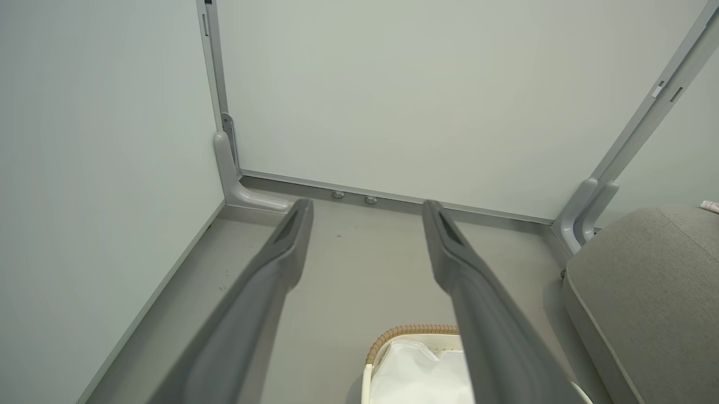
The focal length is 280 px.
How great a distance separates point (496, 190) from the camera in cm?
76.8

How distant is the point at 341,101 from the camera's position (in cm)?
64.5

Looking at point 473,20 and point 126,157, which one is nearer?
point 126,157

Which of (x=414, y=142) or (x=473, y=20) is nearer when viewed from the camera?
(x=473, y=20)

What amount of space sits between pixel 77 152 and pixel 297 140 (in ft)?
1.543

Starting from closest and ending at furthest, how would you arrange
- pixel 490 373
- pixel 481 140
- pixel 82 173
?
pixel 490 373 → pixel 82 173 → pixel 481 140

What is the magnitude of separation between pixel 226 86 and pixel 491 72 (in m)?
0.610

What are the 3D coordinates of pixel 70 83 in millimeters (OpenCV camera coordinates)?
(-303, -137, 263)

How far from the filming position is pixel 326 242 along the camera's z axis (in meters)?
0.732

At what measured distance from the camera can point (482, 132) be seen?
26.27 inches

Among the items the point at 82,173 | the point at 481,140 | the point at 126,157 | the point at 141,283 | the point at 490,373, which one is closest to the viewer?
the point at 490,373

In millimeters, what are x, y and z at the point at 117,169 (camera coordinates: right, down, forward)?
(-320, -59, 344)

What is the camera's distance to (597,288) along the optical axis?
20.15 inches

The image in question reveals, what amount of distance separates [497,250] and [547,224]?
0.676ft

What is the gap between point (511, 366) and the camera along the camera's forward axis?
6.1 cm

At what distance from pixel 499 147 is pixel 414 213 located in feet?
1.020

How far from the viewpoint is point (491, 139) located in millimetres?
677

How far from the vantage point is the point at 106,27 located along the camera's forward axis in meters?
0.288

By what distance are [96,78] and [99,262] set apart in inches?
8.99

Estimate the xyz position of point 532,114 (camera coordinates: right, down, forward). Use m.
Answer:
(0.410, -0.236, 0.632)

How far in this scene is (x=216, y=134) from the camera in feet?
1.870

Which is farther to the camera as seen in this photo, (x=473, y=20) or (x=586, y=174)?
(x=586, y=174)

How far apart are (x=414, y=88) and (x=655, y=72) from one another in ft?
1.736
